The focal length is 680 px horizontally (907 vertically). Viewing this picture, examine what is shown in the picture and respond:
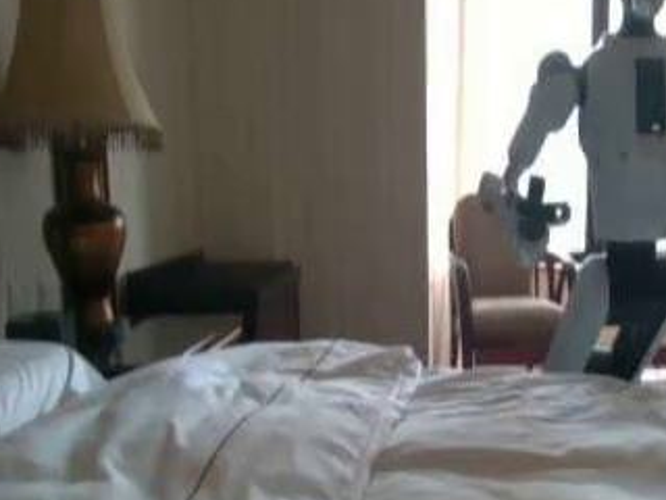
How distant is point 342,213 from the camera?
11.091ft

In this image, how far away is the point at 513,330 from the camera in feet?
10.56

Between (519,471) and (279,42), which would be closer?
(519,471)

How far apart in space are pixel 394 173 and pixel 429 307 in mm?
518

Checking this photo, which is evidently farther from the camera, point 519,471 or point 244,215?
point 244,215

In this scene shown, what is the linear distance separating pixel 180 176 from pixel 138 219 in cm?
47.2

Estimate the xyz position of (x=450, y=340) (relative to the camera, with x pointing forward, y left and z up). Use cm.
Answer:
(352.1, -62.7, -35.8)

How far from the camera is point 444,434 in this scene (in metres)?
1.08

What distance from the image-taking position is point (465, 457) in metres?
1.01

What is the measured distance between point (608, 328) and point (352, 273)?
175.2 cm

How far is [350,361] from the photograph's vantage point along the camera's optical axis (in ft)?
4.59

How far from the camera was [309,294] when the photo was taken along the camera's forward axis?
11.172ft

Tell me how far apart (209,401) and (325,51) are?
2488mm

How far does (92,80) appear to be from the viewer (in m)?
1.93

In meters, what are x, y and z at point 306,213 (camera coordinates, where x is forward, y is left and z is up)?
(3.408, 0.112, 0.129)

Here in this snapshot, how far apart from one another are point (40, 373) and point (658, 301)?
1420mm

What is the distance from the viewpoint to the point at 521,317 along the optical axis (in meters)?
3.23

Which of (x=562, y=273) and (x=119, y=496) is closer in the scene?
(x=119, y=496)

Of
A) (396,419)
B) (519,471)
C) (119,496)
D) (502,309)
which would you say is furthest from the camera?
(502,309)

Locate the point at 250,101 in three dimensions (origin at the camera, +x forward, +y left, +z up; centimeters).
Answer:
(343.2, 37.6, 53.2)

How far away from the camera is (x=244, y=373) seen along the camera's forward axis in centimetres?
130.2

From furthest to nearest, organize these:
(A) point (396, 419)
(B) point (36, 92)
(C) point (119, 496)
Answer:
(B) point (36, 92) > (A) point (396, 419) > (C) point (119, 496)

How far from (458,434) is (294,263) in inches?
91.65
